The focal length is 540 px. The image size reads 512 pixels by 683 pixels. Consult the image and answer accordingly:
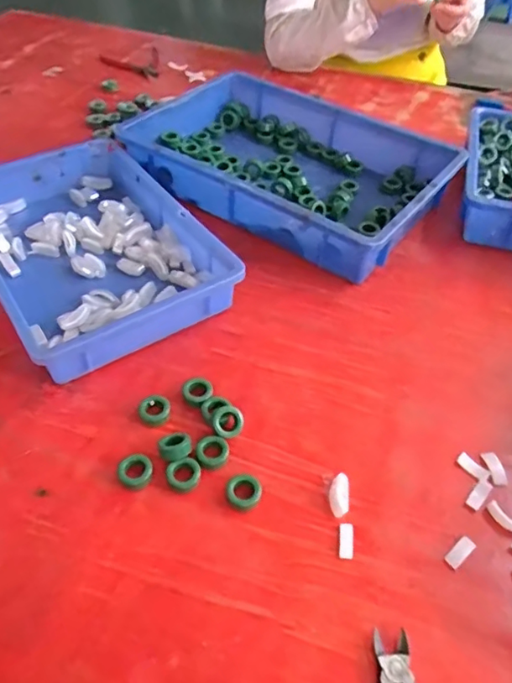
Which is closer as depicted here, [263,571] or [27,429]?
[263,571]

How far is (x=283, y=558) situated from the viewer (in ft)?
1.496

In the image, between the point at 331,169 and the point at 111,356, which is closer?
the point at 111,356

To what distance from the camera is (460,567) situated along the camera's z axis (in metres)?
0.450

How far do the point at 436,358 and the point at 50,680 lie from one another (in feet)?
1.577

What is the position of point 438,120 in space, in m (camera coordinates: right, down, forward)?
(0.343, -0.415, 1.020)

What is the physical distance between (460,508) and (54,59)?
1185mm

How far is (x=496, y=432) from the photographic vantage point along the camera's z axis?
0.544 m

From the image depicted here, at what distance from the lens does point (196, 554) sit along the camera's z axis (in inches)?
18.00

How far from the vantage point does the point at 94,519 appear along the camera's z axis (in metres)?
0.468

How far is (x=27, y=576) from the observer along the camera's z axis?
43.3cm

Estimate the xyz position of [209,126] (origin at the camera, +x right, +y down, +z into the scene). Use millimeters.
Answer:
(-79, -367, 926)

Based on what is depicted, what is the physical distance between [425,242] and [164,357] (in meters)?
0.431

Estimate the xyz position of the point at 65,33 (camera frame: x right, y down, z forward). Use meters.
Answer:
(-0.428, -0.693, 1.223)

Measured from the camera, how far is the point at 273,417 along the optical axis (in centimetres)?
56.1

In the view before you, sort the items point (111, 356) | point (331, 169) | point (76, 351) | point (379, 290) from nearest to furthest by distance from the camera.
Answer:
point (76, 351) < point (111, 356) < point (379, 290) < point (331, 169)

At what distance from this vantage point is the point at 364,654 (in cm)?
40.4

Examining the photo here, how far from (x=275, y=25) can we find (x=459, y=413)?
881mm

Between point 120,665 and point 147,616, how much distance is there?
0.122 feet

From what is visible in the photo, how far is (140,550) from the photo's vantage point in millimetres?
456

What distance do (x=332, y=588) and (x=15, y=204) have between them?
635 mm

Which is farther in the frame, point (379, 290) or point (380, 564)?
point (379, 290)

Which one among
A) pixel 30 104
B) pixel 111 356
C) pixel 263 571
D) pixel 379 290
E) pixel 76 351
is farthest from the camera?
pixel 30 104
